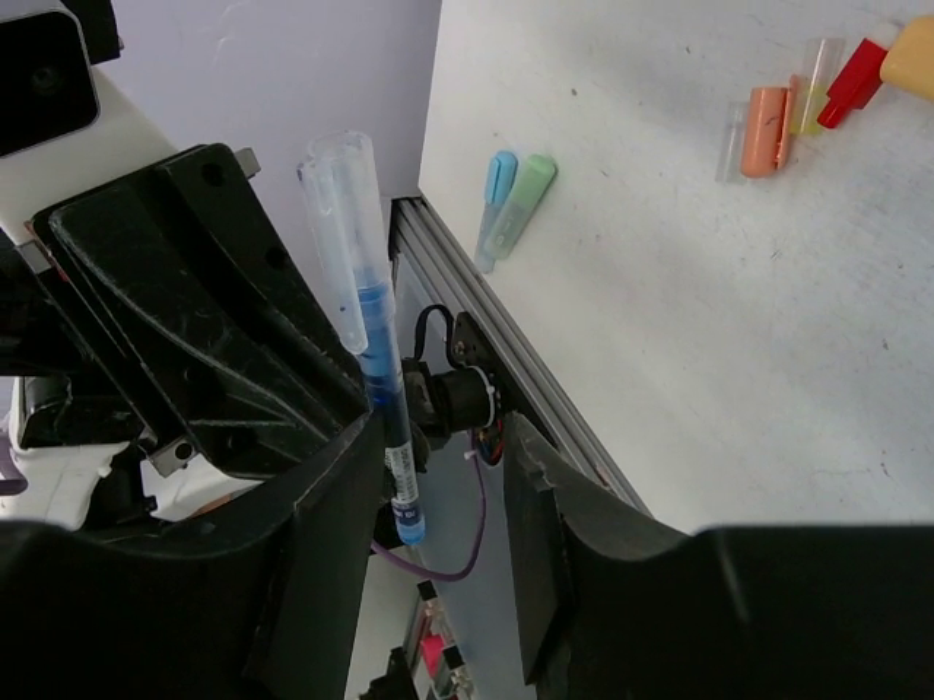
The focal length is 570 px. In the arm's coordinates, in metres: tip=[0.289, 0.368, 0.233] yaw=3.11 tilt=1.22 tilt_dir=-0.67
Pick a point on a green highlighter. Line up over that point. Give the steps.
Green highlighter: pixel (536, 174)
Where the gripper would land: (919, 340)
Error right in the picture ≈ -0.273 m
Error up in the picture ≈ 0.068 m
Picture right, in the arm's axes = (cos(yaw), sin(yaw)) = (cos(3.11), sin(3.11)) = (-1.000, 0.032)
Picture up, in the arm's axes = (-sin(yaw), cos(yaw)) = (-0.032, -1.000)
Move = error right × picture right + error up × picture up = -0.273 × (-1.000, 0.032) + 0.068 × (-0.032, -1.000) = (0.271, -0.077) m
New position = tip + move = (0.289, 0.368) + (0.271, -0.077) = (0.560, 0.291) m
Distance to move = √(0.271² + (-0.077)²) = 0.282 m
Lined up before moving (within 0.02 m)? 0.282 ≥ 0.02, so no
